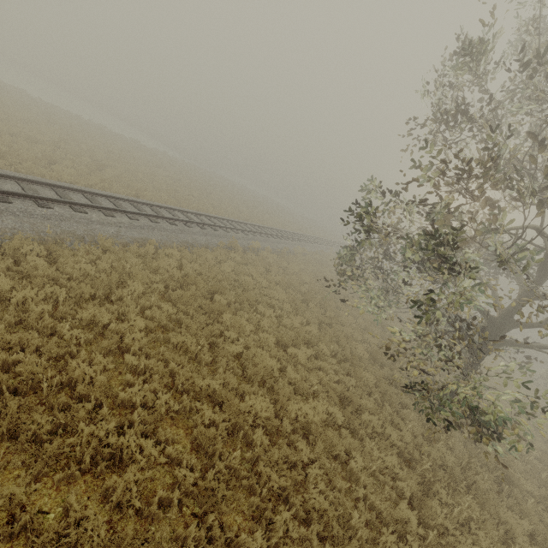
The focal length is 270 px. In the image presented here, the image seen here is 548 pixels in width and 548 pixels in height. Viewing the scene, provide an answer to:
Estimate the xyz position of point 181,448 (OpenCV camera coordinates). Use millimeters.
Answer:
(-1769, 3349, 5266)

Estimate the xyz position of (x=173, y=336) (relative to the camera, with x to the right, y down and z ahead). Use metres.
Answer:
(-2.73, 1.71, 7.43)

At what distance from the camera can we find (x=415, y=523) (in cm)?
569

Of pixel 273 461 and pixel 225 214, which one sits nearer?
pixel 273 461

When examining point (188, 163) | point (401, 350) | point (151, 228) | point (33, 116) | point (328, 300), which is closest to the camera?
point (151, 228)

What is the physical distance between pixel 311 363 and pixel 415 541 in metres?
4.85

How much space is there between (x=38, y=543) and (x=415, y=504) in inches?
278

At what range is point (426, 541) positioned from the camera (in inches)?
222

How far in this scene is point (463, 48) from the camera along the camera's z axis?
5984 millimetres

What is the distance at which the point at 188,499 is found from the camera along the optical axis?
4.59 m

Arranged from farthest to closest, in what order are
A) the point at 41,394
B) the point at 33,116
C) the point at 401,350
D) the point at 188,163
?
1. the point at 188,163
2. the point at 33,116
3. the point at 401,350
4. the point at 41,394

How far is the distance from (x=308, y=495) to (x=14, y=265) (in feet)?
29.5

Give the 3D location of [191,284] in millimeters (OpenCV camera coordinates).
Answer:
(-3063, 397, 10156)

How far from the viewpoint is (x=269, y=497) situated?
199 inches

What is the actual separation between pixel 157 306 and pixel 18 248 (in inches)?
158

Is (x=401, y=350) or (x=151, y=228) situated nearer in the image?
(x=151, y=228)

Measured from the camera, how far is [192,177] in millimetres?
32125

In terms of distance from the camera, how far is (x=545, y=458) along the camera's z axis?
1125 cm

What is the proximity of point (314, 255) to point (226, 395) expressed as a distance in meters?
21.5

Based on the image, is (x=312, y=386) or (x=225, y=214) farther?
(x=225, y=214)

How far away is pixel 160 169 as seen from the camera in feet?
87.4
